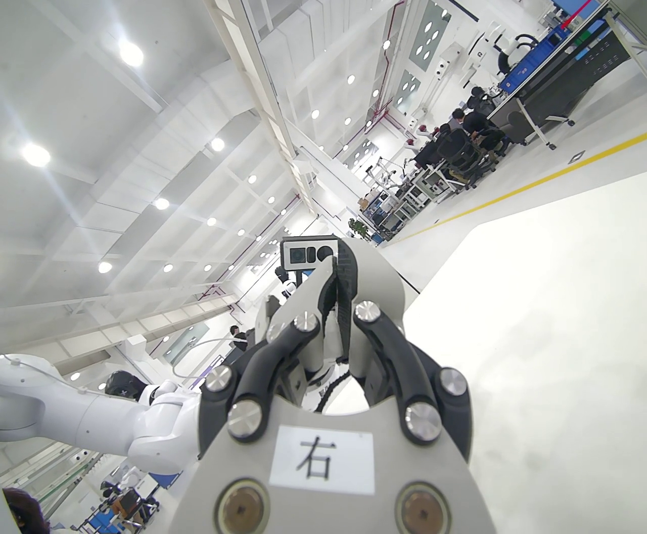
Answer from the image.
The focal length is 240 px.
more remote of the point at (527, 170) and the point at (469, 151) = the point at (469, 151)
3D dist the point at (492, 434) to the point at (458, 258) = 0.407 m
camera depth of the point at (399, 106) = 6.201 m
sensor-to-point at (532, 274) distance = 0.309 m
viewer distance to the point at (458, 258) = 0.547 m
